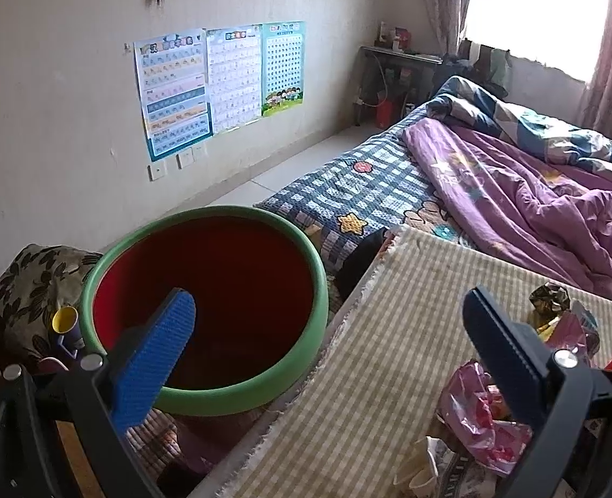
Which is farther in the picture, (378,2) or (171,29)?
(378,2)

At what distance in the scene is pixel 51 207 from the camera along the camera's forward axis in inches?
43.51

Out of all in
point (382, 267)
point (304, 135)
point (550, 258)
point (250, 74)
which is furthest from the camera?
point (304, 135)

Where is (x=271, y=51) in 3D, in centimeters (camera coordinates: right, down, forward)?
(-22.3, -114.3, 168.1)

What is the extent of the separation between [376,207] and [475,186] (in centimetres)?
41.7

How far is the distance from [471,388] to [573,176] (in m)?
1.45

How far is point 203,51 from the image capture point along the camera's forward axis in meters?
1.34

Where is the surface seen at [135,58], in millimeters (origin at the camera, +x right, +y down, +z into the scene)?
(-752, -768, 1095)

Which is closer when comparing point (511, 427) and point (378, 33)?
point (511, 427)

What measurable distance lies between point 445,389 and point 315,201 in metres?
0.84

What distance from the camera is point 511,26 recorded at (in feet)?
5.99

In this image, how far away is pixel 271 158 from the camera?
2154 mm

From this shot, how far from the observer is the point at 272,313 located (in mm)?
408

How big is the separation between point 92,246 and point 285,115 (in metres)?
1.46

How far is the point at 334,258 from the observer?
37.10 inches

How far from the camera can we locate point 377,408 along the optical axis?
0.881 feet

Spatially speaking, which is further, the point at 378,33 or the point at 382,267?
the point at 378,33

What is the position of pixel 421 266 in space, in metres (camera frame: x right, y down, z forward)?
(0.145, 0.024, 0.404)

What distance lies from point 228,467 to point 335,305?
2.108 ft

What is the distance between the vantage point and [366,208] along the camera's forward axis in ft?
3.44

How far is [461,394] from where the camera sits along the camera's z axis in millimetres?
241

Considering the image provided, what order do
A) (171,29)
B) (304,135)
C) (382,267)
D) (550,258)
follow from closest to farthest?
(382,267) → (550,258) → (171,29) → (304,135)

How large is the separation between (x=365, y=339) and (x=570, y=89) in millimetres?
2870
